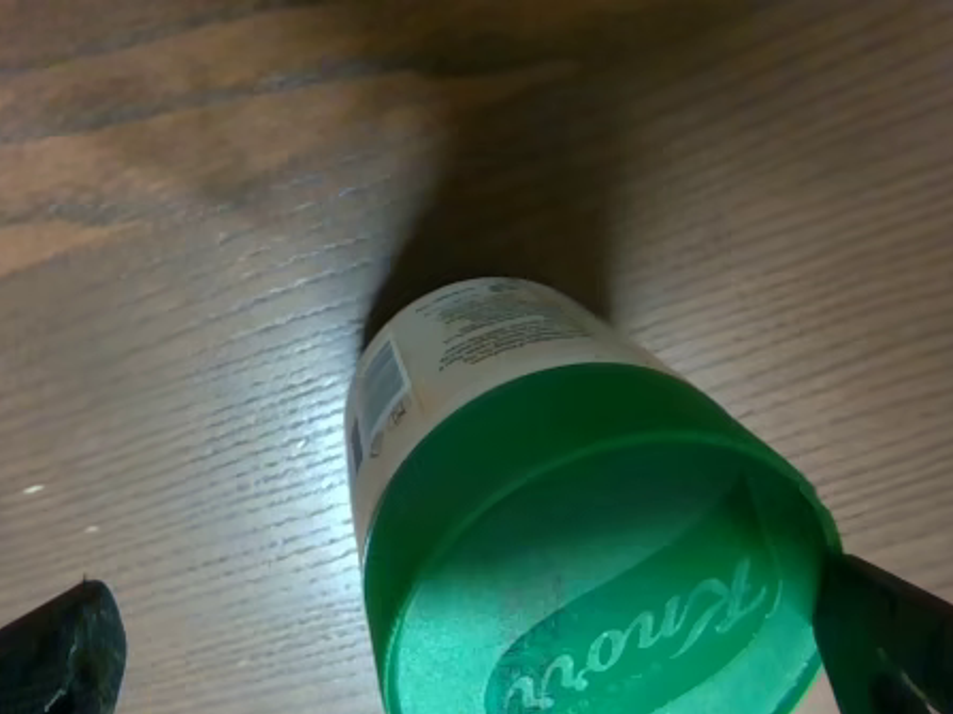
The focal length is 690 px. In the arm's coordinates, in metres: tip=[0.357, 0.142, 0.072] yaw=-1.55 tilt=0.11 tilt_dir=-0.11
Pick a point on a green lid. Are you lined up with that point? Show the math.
Green lid: pixel (602, 536)
Going straight down, the gripper lands at: (450, 634)
Offset right in the picture ≈ 0.019 m
Offset up in the picture ≈ 0.017 m
Picture right, in the arm's axes = (cos(yaw), sin(yaw)) = (cos(-1.55), sin(-1.55)) = (0.021, -1.000)
Picture up, in the arm's axes = (-sin(yaw), cos(yaw)) = (1.000, 0.021)
Move = offset right × picture right + offset up × picture up = 0.019 × (0.021, -1.000) + 0.017 × (1.000, 0.021) = (0.017, -0.019) m
New position = tip + move = (0.357, 0.142) + (0.017, -0.019) = (0.374, 0.123) m
Length of the move = √(0.017² + (-0.019)²) = 0.025 m
Lined up (within 0.02 m)? 0.025 ≥ 0.02, so no
